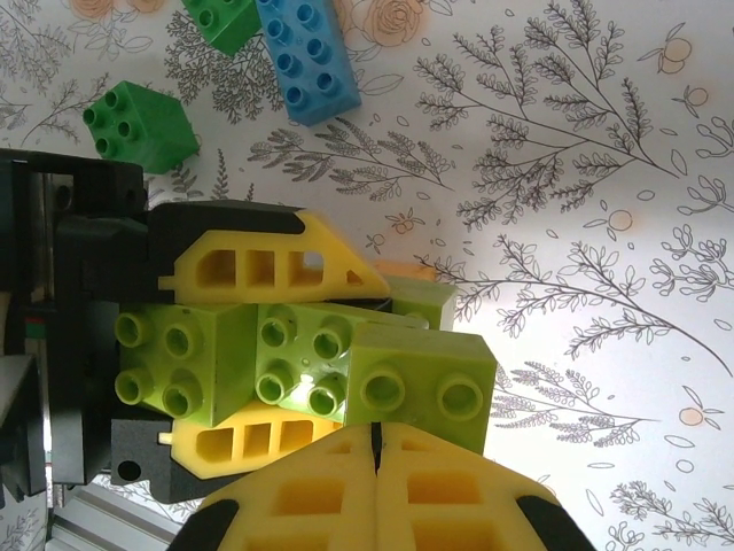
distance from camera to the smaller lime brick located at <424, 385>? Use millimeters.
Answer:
95
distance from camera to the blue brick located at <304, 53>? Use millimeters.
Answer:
204
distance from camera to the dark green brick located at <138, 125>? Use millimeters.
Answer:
215
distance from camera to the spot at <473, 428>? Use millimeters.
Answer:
95
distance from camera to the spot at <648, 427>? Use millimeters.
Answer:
196
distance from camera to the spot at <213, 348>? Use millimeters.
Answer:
112
